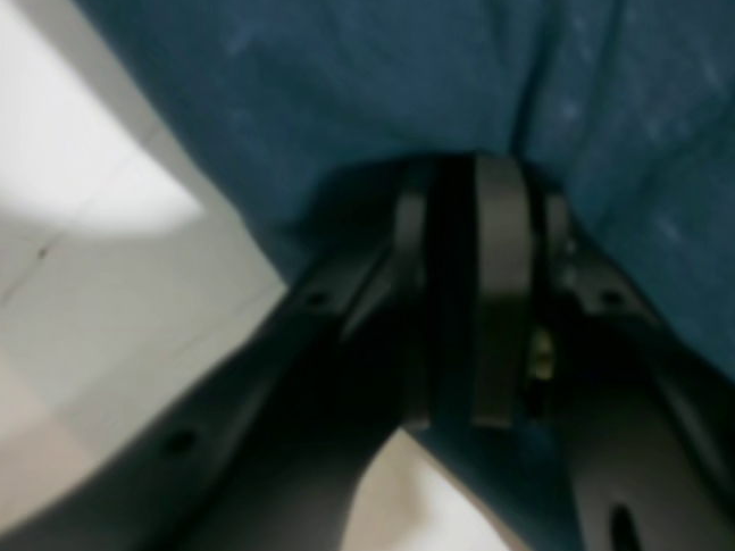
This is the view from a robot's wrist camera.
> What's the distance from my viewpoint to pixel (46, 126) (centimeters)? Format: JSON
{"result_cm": 11.0}
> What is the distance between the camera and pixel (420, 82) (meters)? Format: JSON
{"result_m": 0.108}
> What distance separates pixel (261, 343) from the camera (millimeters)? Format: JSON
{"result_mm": 78}
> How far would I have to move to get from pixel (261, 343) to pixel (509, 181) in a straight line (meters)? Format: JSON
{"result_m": 0.045}
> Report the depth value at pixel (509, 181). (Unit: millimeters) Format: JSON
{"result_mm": 95}
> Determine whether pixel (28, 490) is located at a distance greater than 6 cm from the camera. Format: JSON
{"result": true}
